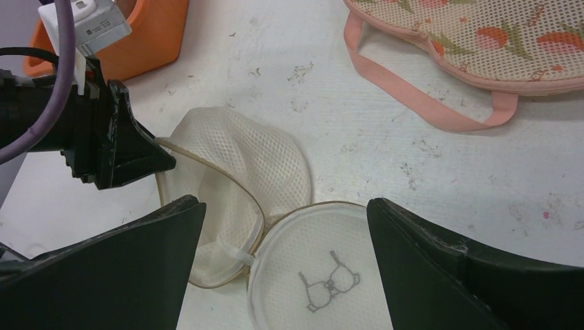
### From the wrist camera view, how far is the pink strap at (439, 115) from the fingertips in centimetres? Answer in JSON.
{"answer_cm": 20.9}

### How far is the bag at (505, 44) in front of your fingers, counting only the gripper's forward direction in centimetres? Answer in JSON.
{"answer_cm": 15.3}

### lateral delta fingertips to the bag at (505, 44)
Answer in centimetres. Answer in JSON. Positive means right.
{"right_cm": 18.4}

